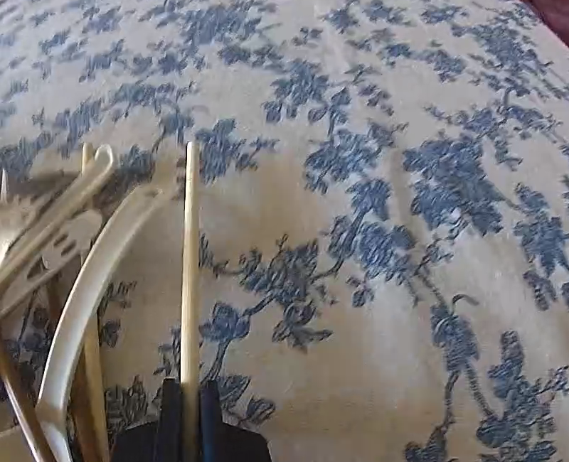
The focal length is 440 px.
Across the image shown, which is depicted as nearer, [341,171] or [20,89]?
[341,171]

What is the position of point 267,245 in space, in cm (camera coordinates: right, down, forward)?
(-0.7, 0.6, 16.9)

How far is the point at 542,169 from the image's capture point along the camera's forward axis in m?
0.208

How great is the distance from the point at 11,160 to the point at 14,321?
109 millimetres

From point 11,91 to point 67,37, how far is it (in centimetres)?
8.3

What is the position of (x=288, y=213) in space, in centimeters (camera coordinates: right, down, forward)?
(0.2, -0.7, 18.0)

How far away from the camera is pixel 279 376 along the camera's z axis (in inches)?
5.32

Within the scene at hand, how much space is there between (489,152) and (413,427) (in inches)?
5.94

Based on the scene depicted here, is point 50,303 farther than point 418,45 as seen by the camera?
No

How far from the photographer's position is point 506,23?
0.343 meters

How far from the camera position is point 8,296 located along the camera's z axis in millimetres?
136

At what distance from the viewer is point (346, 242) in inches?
6.73

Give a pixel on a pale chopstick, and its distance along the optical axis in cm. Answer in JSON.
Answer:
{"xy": [190, 270], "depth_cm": 14.0}

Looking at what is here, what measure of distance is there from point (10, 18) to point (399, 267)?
0.465 m

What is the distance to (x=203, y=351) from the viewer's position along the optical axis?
14.0 centimetres

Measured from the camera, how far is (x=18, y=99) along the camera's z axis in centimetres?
24.6

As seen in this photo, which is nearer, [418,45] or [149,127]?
[149,127]

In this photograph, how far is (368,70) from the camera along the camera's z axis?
10.12 inches
